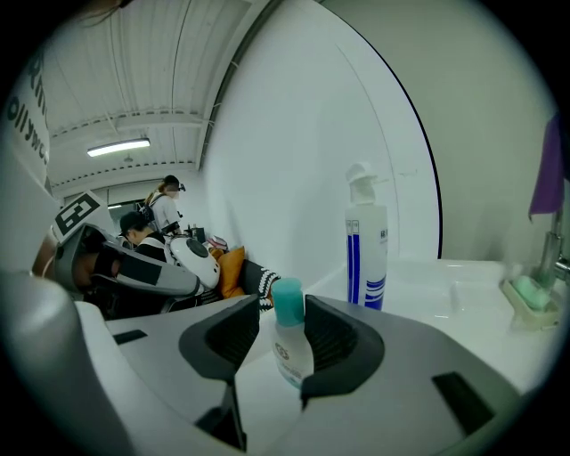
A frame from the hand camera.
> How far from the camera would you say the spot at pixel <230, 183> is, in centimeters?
~126.3 cm
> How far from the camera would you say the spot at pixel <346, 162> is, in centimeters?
~34.6 cm
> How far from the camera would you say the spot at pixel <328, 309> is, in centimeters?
~7.8 cm
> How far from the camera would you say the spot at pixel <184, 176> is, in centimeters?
~339.2 cm
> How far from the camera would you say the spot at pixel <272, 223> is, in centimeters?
~72.4 cm
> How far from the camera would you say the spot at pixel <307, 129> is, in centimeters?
~42.9 cm
